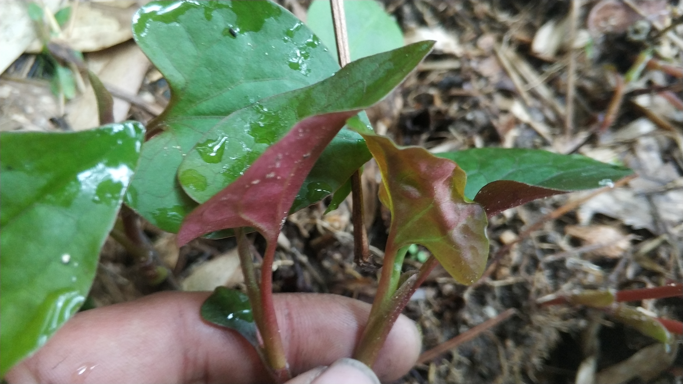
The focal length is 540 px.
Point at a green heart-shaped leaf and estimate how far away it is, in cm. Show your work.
Location: (528, 175)
Edge pixels: (438, 156), (632, 172)
Apparent size = √((632 − 438)² + (172 − 156)²) = 195 px
Physical size ≈ 4.2 cm
Distance from the camera = focal length × physical size / apparent size = 540 × 4.2 / 195 = 11.6 cm
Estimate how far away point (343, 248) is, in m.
0.177
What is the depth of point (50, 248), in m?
0.091
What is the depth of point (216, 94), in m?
0.121
